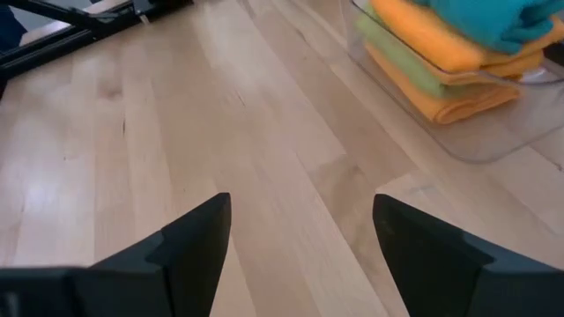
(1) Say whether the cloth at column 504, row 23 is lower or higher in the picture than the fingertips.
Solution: Higher.
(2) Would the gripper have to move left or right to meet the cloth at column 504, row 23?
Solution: Right.
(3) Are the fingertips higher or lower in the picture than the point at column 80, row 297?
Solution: Higher.
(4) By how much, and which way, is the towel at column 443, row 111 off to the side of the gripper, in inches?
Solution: 5.6 inches right.
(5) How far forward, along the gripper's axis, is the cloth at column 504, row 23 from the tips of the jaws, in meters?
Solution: Roughly 0.129 meters.
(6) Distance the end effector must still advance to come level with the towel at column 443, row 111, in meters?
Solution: Roughly 0.177 meters.
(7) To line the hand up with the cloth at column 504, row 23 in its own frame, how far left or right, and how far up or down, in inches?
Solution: 5.8 inches right; 3.0 inches up.
